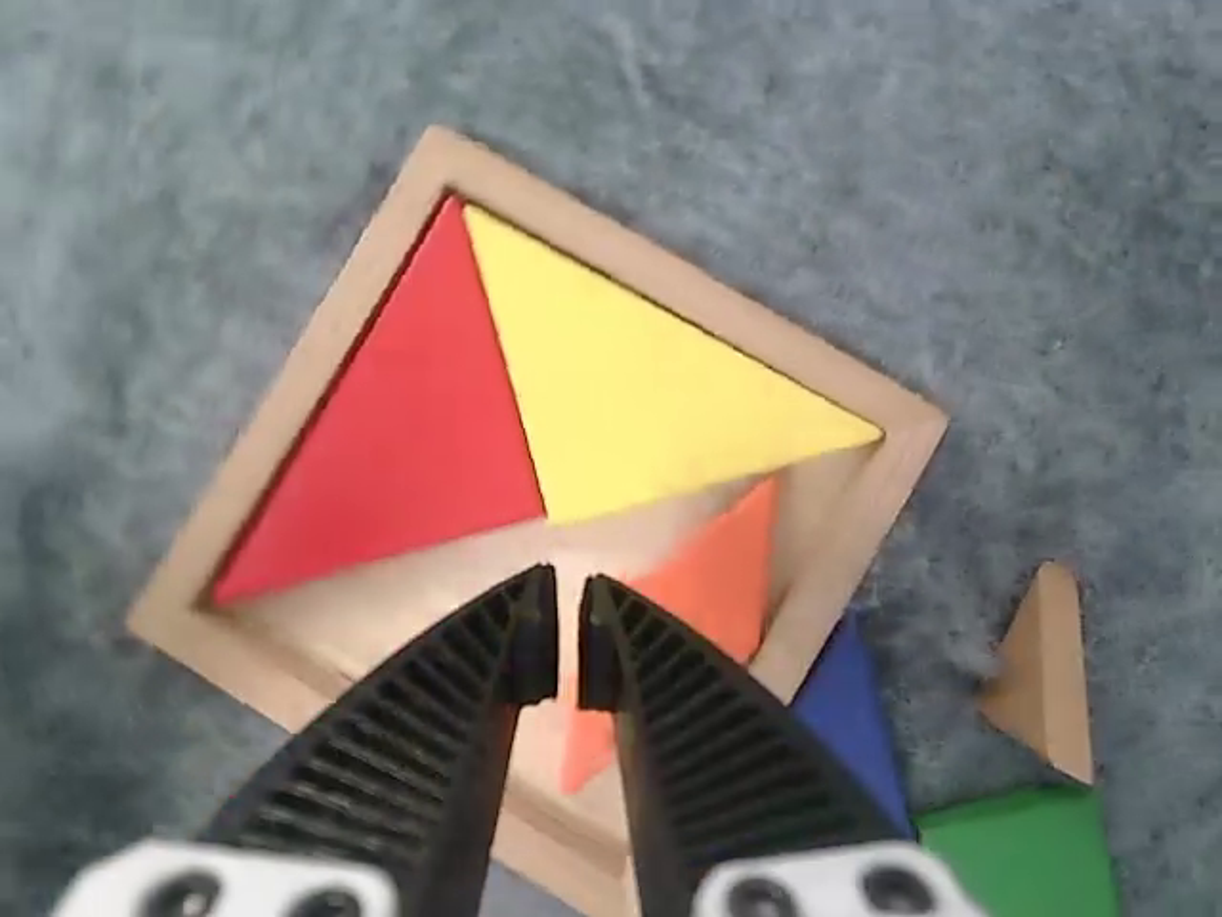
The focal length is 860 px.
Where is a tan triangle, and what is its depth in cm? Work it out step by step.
Position in the image: (1045, 669)
Edge pixels: (993, 679), (1085, 671)
Apparent size = sqrt((1085 - 993)**2 + (679 - 671)**2) = 92 px
Actual size ~ 1.7 cm
Depth = focal length * actual size / apparent size = 860 * 1.7 / 92 = 15.9 cm
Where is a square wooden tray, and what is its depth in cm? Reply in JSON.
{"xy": [289, 375], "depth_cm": 17.7}
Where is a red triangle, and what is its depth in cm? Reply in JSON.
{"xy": [401, 447], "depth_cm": 17.5}
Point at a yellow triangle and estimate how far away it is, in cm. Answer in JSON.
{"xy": [631, 394], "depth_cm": 17.4}
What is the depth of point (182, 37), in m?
0.188
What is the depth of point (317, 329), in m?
0.177
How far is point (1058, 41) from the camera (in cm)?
18.1
